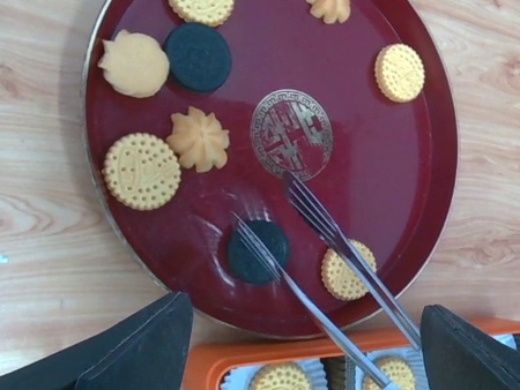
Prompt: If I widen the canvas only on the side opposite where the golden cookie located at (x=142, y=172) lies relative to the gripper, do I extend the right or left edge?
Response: Right.

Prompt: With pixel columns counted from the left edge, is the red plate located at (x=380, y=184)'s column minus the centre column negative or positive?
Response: Positive.

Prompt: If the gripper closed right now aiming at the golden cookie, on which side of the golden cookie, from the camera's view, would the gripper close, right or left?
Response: Right.

